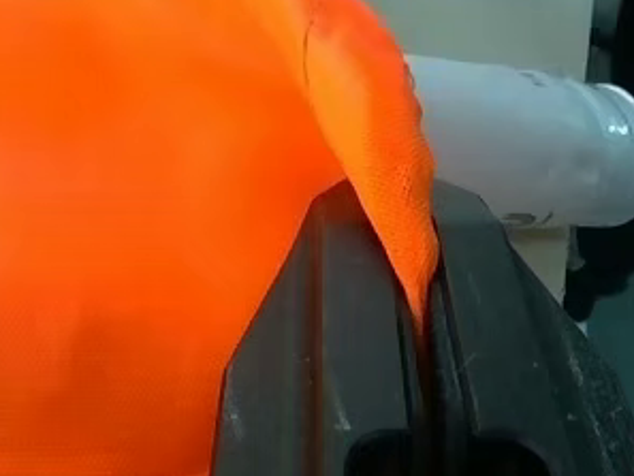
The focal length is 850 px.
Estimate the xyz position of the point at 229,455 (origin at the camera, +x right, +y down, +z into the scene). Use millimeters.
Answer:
(-6, 15, 62)

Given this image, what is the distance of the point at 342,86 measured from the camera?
79 millimetres

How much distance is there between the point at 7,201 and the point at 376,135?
0.047 metres

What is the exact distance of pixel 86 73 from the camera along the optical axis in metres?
0.103

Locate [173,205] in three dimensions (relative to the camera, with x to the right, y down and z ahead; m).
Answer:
(-0.016, -0.004, 0.098)

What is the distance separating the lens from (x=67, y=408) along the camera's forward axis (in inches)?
3.62

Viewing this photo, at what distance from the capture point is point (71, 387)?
0.092 meters

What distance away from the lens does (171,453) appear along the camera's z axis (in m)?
0.093

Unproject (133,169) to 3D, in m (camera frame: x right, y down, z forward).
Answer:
(-0.022, -0.008, 0.100)

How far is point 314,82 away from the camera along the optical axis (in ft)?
0.272

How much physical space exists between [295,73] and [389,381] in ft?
0.128

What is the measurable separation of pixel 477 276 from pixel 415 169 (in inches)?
0.44

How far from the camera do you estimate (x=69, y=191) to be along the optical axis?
3.91 inches

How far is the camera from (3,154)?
100 millimetres

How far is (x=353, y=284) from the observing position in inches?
2.79
